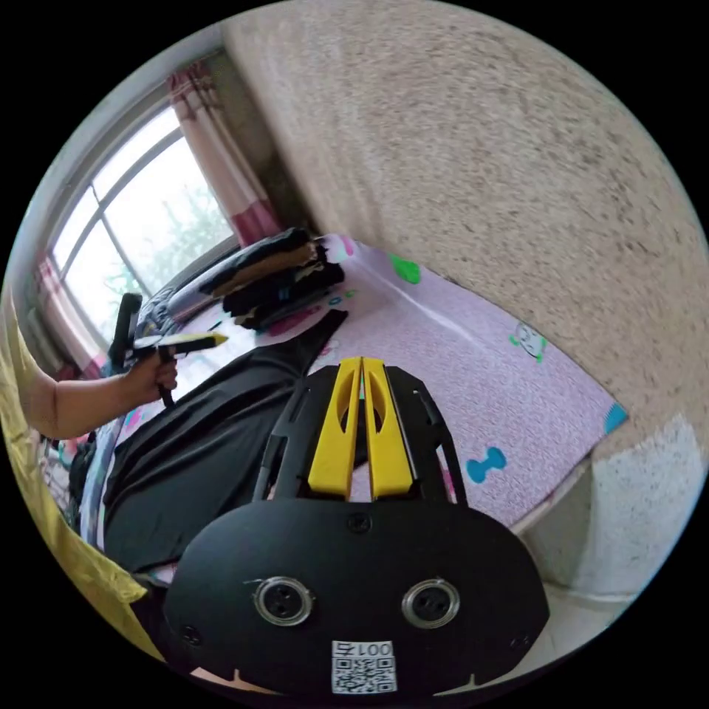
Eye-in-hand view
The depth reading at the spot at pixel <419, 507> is 2 inches.
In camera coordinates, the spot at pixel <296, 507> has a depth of 2 inches.
